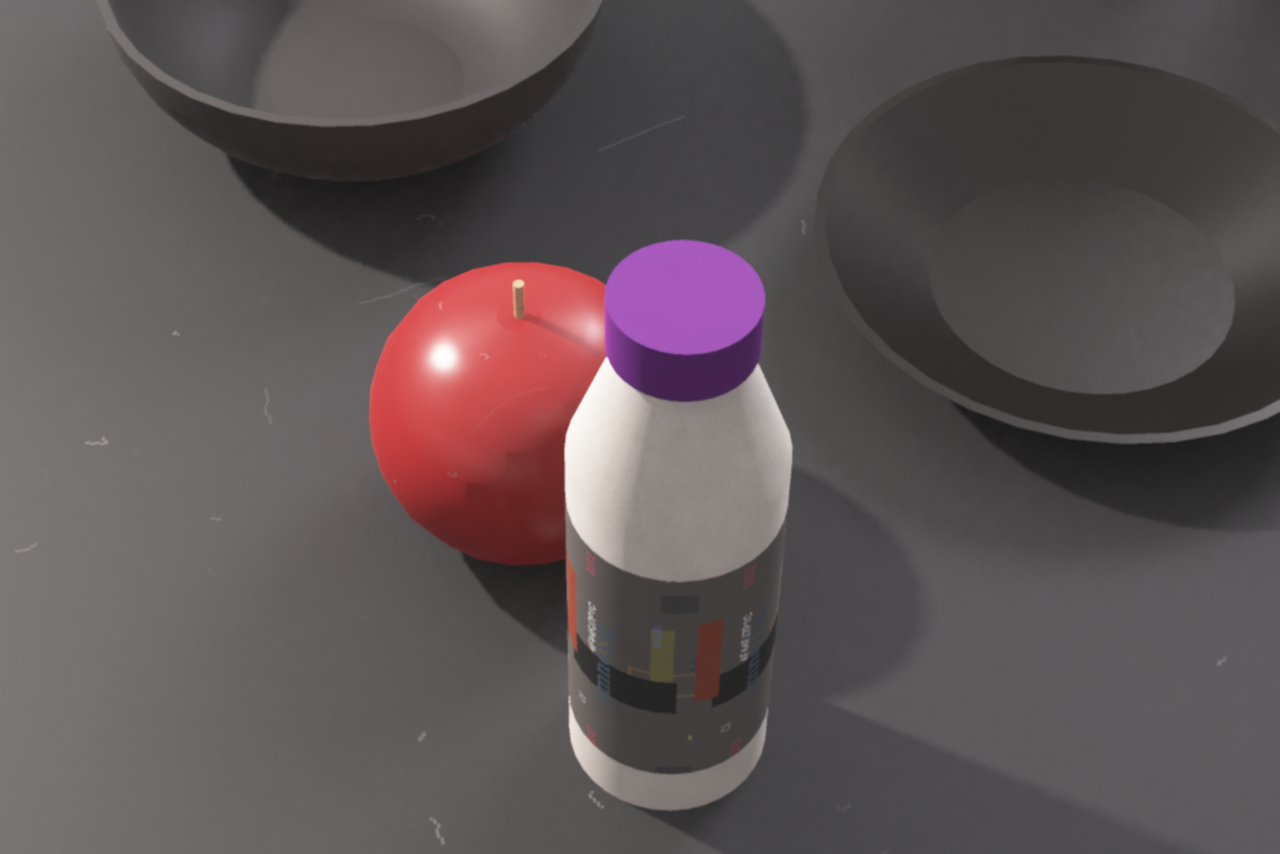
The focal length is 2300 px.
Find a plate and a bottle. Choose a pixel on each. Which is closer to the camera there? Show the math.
Plate: at (1066, 246), depth ≈ 64.0 cm
Bottle: at (675, 532), depth ≈ 44.7 cm
Depths: 44.7 < 64.0
Closer: bottle
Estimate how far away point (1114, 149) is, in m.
0.659
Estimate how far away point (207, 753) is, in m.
0.530
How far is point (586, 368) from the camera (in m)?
0.526
